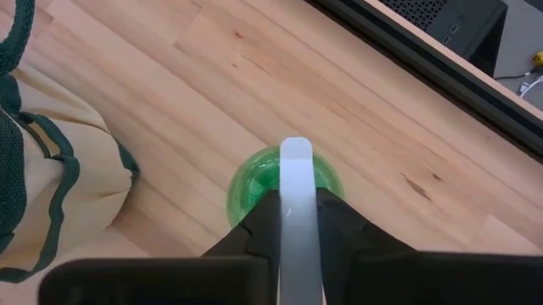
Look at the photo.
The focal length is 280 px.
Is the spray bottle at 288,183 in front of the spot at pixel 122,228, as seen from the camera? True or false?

true

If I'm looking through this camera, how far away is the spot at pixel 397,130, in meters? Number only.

0.248

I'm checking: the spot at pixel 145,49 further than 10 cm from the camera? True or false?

true

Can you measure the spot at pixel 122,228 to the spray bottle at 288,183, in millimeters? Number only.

211

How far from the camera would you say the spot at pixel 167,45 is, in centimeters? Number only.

25.9

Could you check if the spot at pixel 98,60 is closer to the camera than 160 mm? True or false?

false

